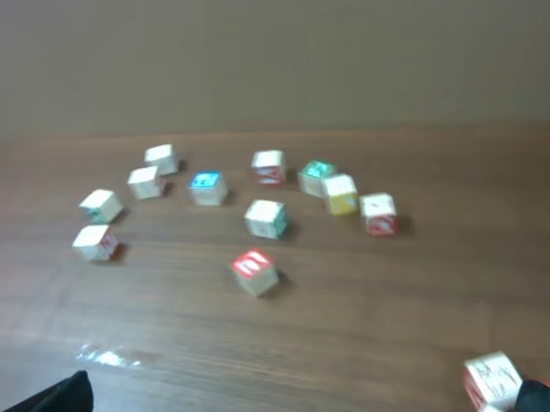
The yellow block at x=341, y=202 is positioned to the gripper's right.
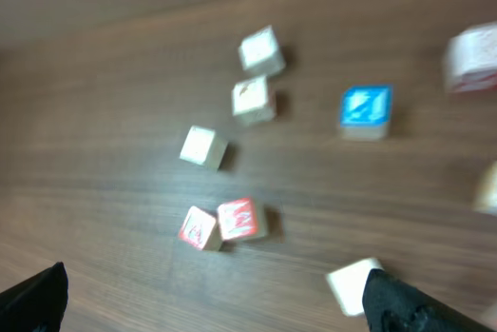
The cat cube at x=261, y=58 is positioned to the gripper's right.
